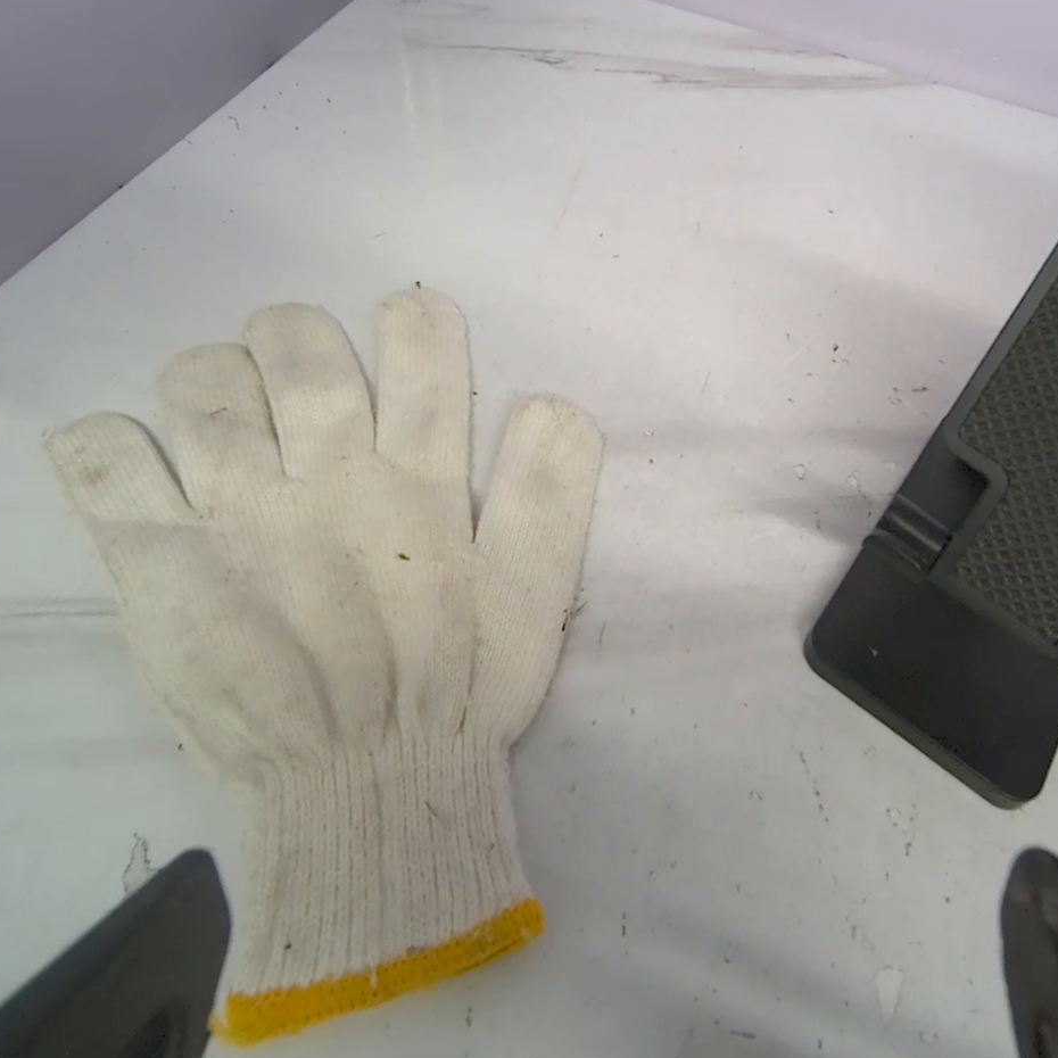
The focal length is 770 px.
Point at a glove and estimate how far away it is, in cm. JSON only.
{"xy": [346, 635], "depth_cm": 20.9}
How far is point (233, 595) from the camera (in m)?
0.21
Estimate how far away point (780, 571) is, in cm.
24.2
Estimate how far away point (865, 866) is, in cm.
19.5
